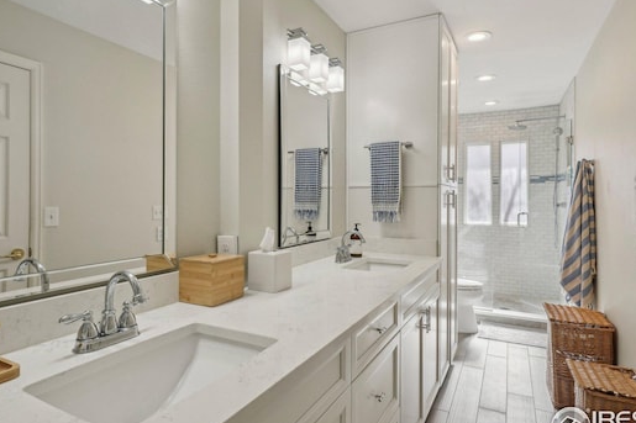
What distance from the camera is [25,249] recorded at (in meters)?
1.00

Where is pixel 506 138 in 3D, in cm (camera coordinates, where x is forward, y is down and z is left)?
(526, -100, -257)

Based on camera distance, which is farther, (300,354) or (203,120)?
(203,120)

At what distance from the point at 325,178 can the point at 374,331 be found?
1.34 m

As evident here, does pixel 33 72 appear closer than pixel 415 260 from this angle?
Yes

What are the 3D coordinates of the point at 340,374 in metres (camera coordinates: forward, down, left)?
(1.19, 0.49, -0.07)

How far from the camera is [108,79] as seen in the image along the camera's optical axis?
1.17 metres

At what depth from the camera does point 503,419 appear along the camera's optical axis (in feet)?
8.20

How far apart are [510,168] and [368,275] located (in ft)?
13.7

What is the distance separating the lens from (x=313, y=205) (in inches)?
94.6

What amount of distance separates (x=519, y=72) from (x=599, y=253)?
6.18 feet

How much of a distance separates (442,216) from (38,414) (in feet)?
8.33

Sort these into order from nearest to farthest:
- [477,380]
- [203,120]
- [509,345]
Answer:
[203,120], [477,380], [509,345]

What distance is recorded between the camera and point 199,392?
792 millimetres

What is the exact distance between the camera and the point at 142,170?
129cm

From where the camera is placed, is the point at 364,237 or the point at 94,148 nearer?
the point at 94,148

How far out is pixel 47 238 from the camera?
1.04m

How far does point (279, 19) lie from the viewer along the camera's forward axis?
206 centimetres

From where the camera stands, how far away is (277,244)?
211 centimetres

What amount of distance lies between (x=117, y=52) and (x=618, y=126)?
108 inches

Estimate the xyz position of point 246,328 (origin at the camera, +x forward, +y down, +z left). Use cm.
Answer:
(115, 35, 21)

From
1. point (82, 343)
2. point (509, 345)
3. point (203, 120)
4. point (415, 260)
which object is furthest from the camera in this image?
point (509, 345)

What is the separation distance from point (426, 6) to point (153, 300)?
2.41 m
